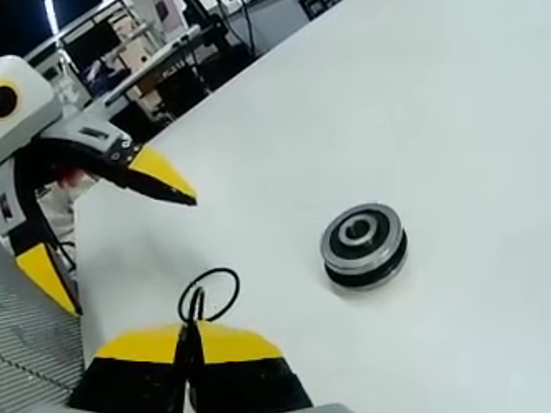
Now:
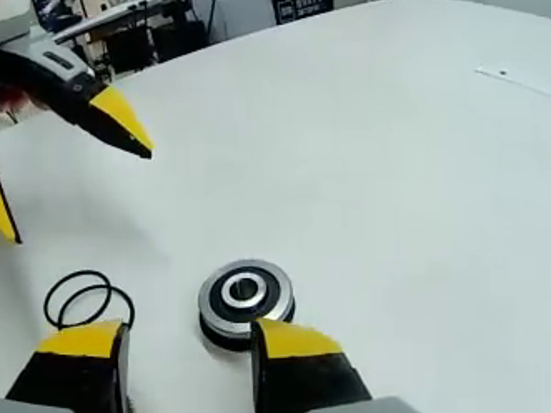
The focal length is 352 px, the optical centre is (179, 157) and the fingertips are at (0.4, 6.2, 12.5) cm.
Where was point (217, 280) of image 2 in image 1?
[333, 229]
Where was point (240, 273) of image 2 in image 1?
[353, 218]
